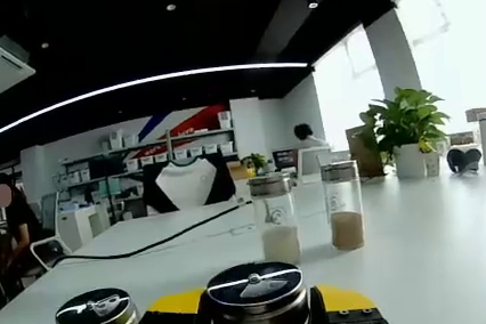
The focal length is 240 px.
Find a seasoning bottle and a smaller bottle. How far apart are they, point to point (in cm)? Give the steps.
Seasoning bottle: pixel (340, 177), depth ≈ 30.6 cm
Smaller bottle: pixel (272, 194), depth ≈ 28.9 cm
Offset in the image plane ≈ 9.4 cm
Depth offset = 30.6 - 28.9 = 1.7 cm
Straight-line distance = √(offset in the image plane² + depth offset²) = √(9.4² + 1.7²) = 9.6 cm
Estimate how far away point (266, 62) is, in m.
3.954
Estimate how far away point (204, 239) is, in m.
0.503
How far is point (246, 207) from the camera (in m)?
0.830
